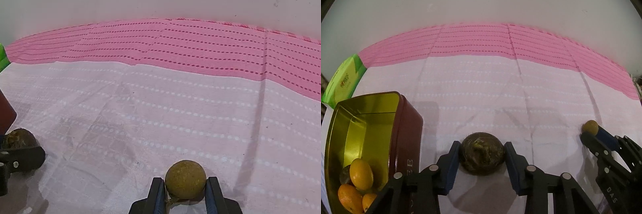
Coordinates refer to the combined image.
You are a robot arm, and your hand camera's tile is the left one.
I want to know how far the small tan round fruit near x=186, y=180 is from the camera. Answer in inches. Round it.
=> 4 in
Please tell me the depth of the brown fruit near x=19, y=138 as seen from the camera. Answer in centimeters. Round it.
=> 14 cm
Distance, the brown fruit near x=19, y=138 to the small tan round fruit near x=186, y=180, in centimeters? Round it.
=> 15 cm
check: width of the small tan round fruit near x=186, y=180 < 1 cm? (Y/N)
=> N
